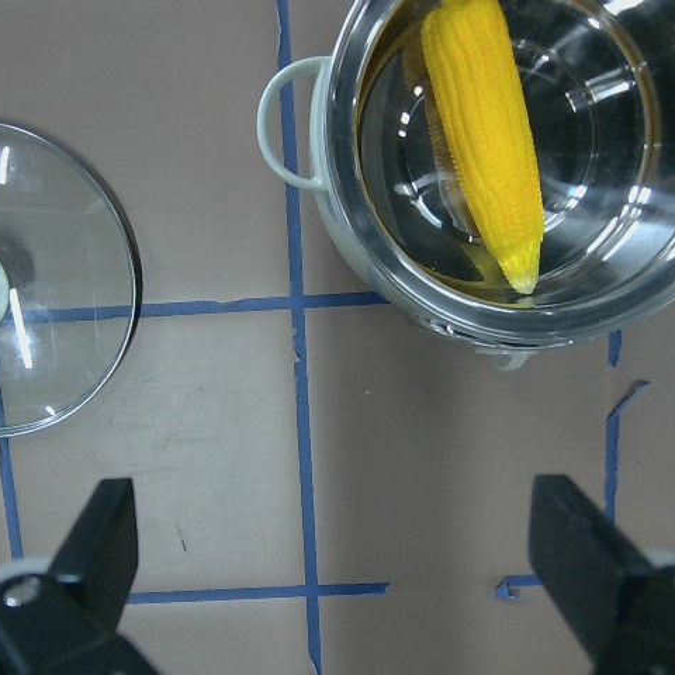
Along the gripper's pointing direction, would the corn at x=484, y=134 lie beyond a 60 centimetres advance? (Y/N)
N

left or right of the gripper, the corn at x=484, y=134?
Confirmed: right.

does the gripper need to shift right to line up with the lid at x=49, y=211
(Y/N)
N

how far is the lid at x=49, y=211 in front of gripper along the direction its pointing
It's 13.6 inches.

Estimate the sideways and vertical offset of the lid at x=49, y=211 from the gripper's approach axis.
Move the gripper 7.6 inches to the left and 2.4 inches up.

